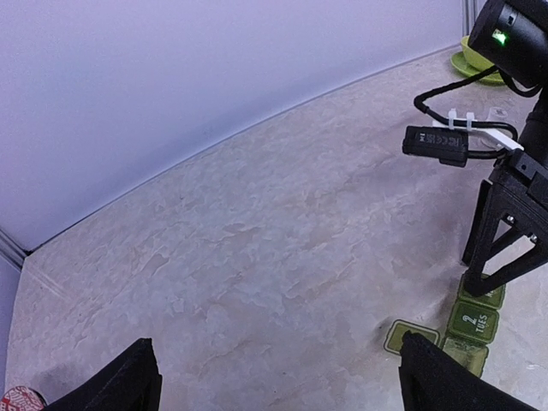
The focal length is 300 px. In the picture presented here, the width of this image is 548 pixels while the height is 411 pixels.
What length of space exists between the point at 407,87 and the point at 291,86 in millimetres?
213

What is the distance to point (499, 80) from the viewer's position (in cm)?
40.8

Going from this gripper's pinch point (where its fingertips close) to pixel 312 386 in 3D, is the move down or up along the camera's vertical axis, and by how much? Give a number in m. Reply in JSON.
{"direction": "down", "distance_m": 0.096}

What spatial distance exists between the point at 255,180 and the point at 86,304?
0.967ft

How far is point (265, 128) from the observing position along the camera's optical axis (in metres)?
0.499

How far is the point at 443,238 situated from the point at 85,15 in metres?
0.549

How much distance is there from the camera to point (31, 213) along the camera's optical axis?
46.1 cm

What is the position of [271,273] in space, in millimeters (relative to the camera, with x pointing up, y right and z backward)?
(-69, -4, -304)

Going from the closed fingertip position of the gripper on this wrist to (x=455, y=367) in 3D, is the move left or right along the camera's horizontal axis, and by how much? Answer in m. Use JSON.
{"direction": "right", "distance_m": 0.048}

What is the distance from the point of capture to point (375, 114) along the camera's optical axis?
1.455ft

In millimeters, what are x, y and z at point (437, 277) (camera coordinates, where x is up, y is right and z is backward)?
(-66, 149, -245)

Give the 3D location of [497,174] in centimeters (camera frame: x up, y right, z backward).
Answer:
(2.2, 15.2, -16.7)

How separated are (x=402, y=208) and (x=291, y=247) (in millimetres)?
129

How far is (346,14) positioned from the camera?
47.6 cm

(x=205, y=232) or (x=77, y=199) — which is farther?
(x=77, y=199)

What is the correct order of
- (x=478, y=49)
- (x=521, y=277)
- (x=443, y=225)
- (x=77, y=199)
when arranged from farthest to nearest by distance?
(x=77, y=199)
(x=443, y=225)
(x=521, y=277)
(x=478, y=49)

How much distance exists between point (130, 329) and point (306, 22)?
0.539 metres

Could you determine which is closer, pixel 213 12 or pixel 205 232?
pixel 205 232

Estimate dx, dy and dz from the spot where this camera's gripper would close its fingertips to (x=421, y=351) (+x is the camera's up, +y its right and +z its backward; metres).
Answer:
(0.006, 0.044, 0.016)

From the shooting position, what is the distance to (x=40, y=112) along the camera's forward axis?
374mm

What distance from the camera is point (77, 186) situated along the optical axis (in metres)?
0.480

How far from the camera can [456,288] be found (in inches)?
9.13

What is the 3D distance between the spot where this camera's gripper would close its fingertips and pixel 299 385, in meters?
0.159

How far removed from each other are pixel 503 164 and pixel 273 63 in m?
0.425

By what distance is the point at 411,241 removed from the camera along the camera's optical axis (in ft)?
0.915

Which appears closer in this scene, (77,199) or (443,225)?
(443,225)

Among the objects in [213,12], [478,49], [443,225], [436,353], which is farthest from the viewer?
[213,12]
